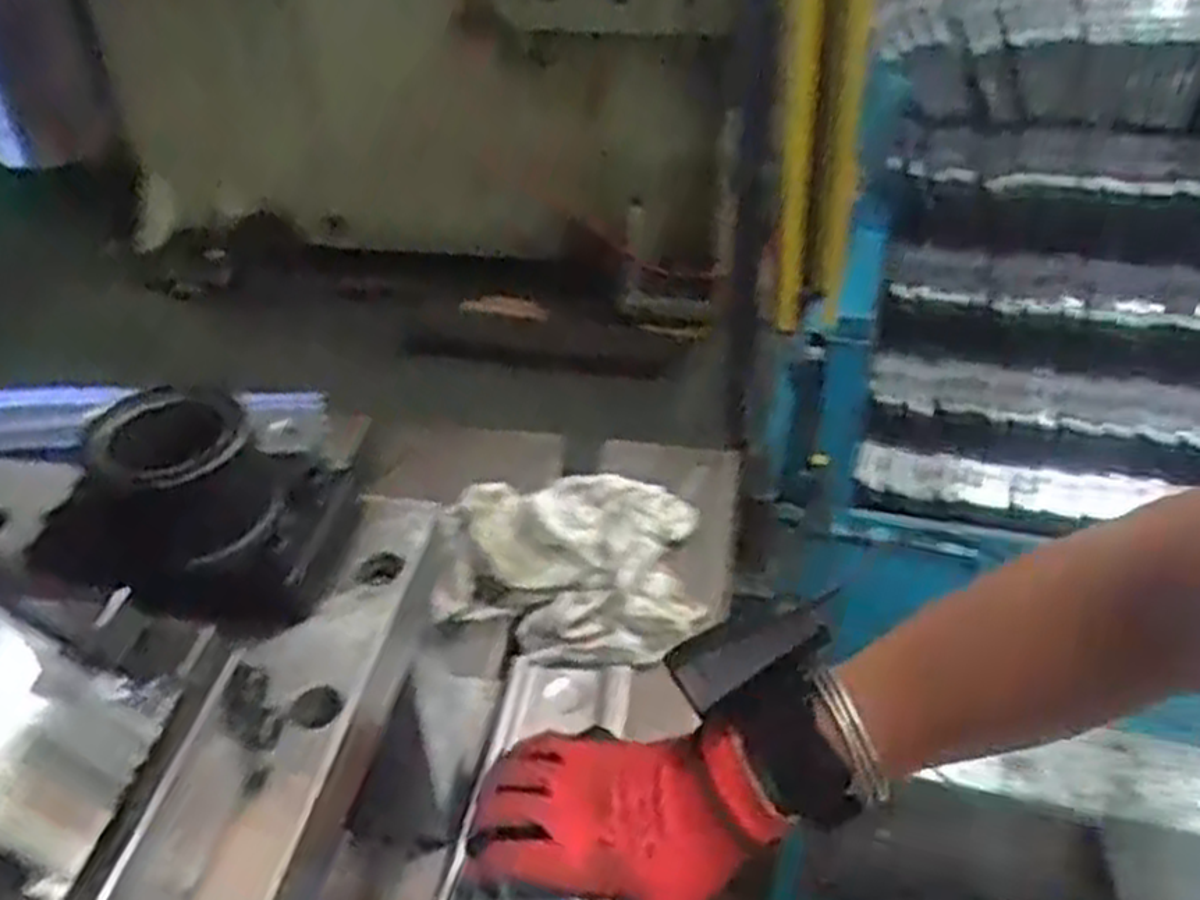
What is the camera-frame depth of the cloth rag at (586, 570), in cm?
78.4
